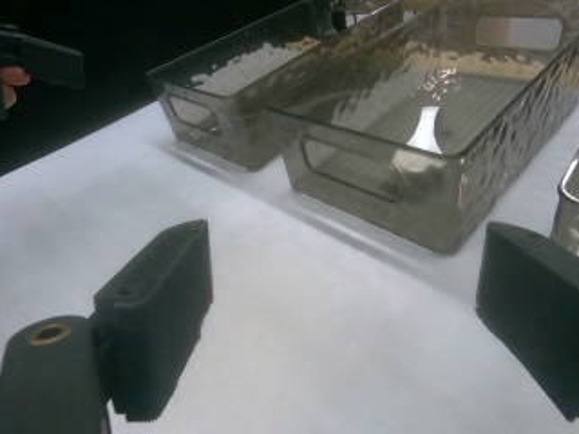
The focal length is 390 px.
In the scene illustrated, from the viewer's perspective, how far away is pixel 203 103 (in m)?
0.355

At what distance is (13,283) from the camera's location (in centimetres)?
32.6

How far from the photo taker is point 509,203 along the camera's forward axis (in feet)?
0.877

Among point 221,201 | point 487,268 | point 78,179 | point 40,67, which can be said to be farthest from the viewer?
point 78,179

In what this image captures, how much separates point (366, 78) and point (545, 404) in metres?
0.287

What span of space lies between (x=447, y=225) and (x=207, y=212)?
199 millimetres

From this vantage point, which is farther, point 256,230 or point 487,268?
point 256,230

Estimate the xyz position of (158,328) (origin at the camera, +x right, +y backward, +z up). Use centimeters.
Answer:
(-2.3, -6.9, -1.9)

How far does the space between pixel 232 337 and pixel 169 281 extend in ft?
0.575

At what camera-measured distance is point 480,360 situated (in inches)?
7.56

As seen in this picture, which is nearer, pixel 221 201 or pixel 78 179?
pixel 221 201

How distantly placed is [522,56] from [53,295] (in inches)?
18.53

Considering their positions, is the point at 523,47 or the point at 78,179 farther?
the point at 78,179

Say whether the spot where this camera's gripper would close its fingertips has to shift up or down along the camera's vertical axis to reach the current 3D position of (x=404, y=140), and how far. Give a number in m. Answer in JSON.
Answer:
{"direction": "up", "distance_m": 0.076}

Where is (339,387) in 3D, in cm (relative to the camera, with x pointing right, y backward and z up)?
(2.5, -19.9, -8.7)

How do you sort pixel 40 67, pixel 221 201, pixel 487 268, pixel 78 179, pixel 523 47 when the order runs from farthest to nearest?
1. pixel 78 179
2. pixel 523 47
3. pixel 221 201
4. pixel 40 67
5. pixel 487 268

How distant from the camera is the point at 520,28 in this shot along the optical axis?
368 millimetres

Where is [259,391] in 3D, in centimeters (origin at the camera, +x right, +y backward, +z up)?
(-1.5, -20.7, -9.2)

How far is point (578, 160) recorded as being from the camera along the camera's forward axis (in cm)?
17.2

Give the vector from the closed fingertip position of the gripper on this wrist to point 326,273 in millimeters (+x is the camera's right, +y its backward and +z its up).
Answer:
(10, -146, -31)

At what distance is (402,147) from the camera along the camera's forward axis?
0.699ft

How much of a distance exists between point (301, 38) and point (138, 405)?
1.813 ft

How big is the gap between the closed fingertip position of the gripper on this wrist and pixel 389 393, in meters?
0.118

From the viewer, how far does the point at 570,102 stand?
12.28 inches

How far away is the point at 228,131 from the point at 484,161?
21.8 centimetres

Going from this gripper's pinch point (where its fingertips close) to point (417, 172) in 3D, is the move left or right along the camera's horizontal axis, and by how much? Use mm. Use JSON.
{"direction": "right", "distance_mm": 57}

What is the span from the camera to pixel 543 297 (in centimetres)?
7.4
